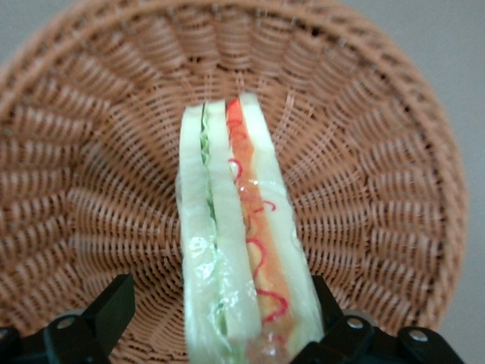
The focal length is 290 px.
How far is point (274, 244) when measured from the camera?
118 mm

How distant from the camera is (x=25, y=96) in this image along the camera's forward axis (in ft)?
0.497

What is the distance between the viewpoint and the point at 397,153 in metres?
0.183

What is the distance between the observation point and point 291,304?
0.106m

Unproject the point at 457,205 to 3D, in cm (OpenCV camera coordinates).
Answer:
(12.7, 1.1, 17.3)

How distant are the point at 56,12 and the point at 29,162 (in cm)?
10.3

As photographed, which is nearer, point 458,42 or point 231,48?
point 231,48

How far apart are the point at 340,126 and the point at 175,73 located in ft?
0.379

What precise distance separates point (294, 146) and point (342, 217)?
63 mm

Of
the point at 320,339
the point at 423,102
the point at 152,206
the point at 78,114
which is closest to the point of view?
the point at 320,339

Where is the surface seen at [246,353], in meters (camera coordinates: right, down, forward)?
(0.000, 0.056, 0.097)

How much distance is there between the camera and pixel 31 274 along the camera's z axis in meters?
0.187

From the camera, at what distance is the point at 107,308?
12.1 cm

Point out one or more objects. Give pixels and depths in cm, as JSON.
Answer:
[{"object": "sandwich", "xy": [243, 227], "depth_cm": 12.1}]

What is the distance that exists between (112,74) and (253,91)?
8.7cm

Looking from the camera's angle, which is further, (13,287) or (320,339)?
(13,287)

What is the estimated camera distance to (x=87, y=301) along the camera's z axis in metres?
0.212

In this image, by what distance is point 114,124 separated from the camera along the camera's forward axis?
19.5 centimetres
